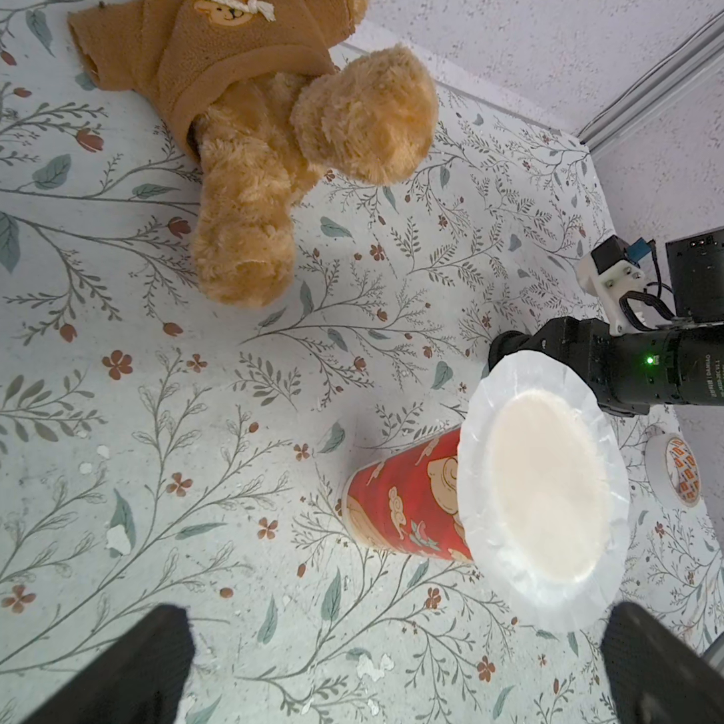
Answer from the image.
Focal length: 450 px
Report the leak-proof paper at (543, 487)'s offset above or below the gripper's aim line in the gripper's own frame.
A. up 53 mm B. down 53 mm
B
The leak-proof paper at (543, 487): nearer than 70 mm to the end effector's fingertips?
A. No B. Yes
A
